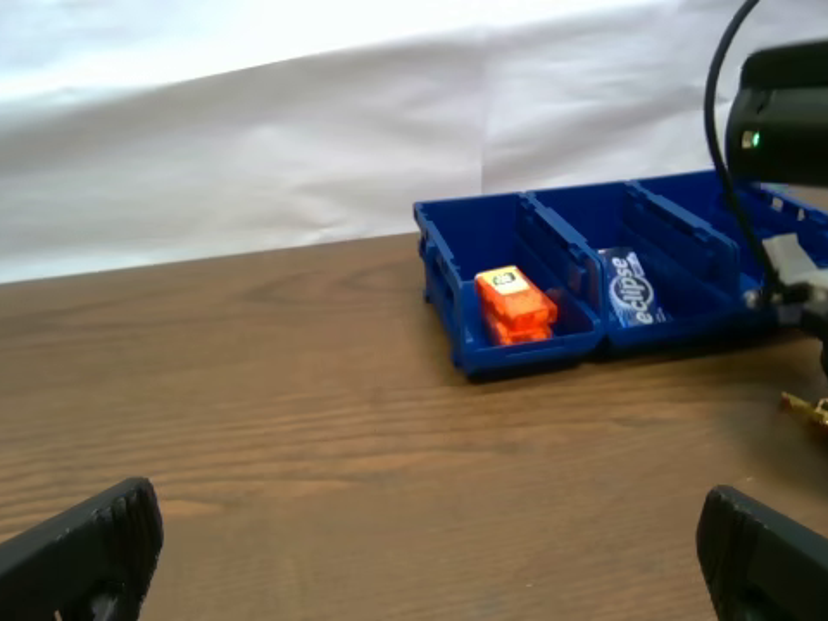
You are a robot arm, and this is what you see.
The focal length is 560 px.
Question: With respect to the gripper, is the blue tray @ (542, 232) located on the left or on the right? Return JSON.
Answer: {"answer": "right"}

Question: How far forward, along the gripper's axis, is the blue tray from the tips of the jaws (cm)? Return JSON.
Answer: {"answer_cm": 36.0}

